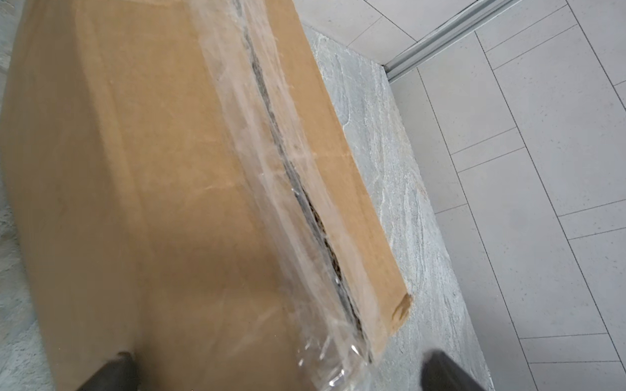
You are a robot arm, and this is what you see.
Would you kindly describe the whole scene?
A taped brown cardboard box rests on a mottled grey surface, with clear, wrinkled tape running along its seam. To the right are pale grey panels or tiles with thin dark lines, and a metallic strip runs near the top. Two blurry dark tips, probably the gripper's, show at the bottom edge.
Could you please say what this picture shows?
The picture shows a brown cardboard box sealed with clear tape, seen up close on a grey textured surface.
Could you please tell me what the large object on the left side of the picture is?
It is a brown cardboard box.
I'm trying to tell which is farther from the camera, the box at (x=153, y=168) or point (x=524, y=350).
point (x=524, y=350)
